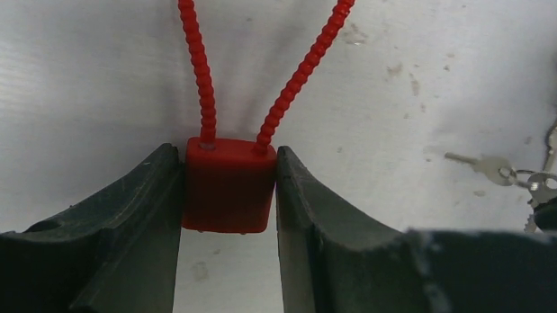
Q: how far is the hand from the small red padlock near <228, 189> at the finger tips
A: About 1.6 centimeters straight-line.
